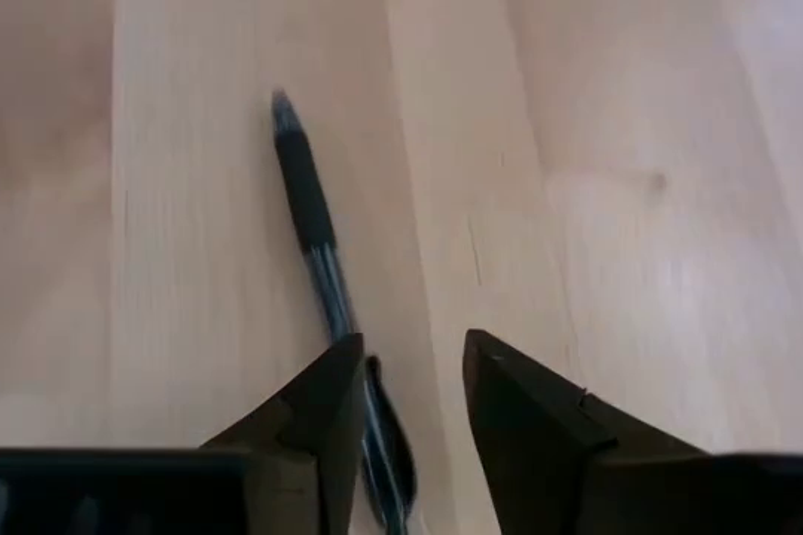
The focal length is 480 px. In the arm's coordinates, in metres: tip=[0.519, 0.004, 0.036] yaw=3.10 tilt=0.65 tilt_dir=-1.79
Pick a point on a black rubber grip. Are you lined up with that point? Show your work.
Black rubber grip: at (301, 179)
Going straight down, the gripper lands at: (379, 370)
Error right in the picture ≈ -0.025 m
Error up in the picture ≈ 0.057 m
Picture right, in the arm's axes = (cos(yaw), sin(yaw)) = (cos(3.10), sin(3.10)) = (-0.999, 0.042)
Picture up, in the arm's axes = (-sin(yaw), cos(yaw)) = (-0.042, -0.999)
Move = error right * picture right + error up * picture up = -0.025 * (-0.999, 0.042) + 0.057 * (-0.042, -0.999) = (0.023, -0.058) m
Goal = tip + move = (0.519, 0.004) + (0.023, -0.058) = (0.542, -0.054) m
Length of the move = sqrt(0.023^2 + (-0.058)^2) = 0.062 m
Lined up (within 0.02 m)? 0.062 >= 0.02, so no
